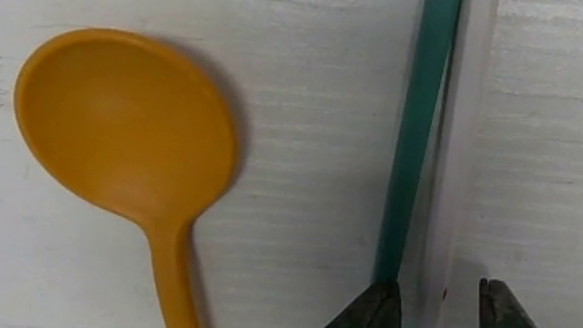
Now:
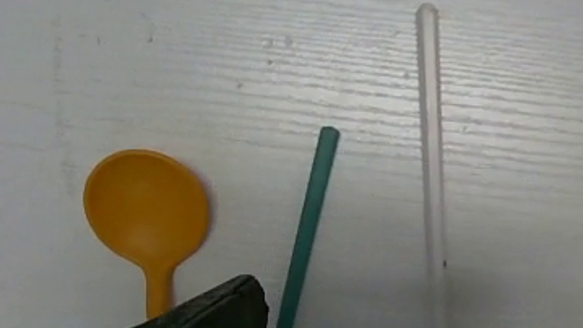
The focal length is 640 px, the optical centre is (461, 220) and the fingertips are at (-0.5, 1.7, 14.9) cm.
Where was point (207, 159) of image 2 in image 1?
[221, 36]
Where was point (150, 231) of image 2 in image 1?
[142, 168]
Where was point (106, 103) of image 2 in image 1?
out of view
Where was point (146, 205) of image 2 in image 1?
[128, 128]
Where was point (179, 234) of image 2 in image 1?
[192, 171]
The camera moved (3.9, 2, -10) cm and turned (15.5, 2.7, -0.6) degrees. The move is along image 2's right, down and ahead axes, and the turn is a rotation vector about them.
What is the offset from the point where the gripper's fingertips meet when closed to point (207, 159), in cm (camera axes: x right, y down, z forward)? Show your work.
Same point in image 1: (221, 36)
Lens distortion: small
With the camera's turn undone = (221, 36) rotated by (-15.5, -2.7, 0.6) degrees = (197, 210)
Parallax in y = 210 − 159 = 51 px
Pixels from centre = 210 − 220 = -10 px
Depth = (focal length × move down − pixels from centre × move ahead) / parallax = (640 × 2 − (-10) × (-10)) / 51 = (1280 − 100) / 51 = 1180 / 51 = 23.1 cm
Right of the camera = (x − centre x) × depth / focal length = (207 − 461) × 23.1 / 640 = -9.2 cm
Down from the camera = (y − centre y) × depth / focal length = (159 − 220) × 23.1 / 640 = -2.2 cm
Offset = (right, down, depth) − fingertips = (-9.2, -2.2, 23.1) − (-0.5, 1.7, 14.9) = (-8.7, -3.9, 8.2) cm
Between the fingers? no
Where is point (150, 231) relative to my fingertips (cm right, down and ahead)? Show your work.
Same point in image 1: (142, 168)
Lens distortion: small
With the camera's turn undone = (142, 168) rotated by (-15.5, -2.7, 0.6) degrees = (98, 340)
Parallax in y = 340 − 231 = 109 px
Pixels from centre = 340 − 220 = 120 px
Depth = (focal length × move down − pixels from centre × move ahead) / parallax = (640 × 2 − 120 × (-10)) / 109 = (1280 − (-1200)) / 109 = 2480 / 109 = 22.8 cm
Right of the camera = (x − centre x) × depth / focal length = (150 − 461) × 22.8 / 640 = -11.1 cm
Down from the camera = (y − centre y) × depth / focal length = (231 − 220) × 22.8 / 640 = 0.4 cm
Offset = (right, down, depth) − fingertips = (-11.1, 0.4, 22.8) − (-0.5, 1.7, 14.9) = (-10.6, -1.3, 7.9) cm
Between the fingers? no
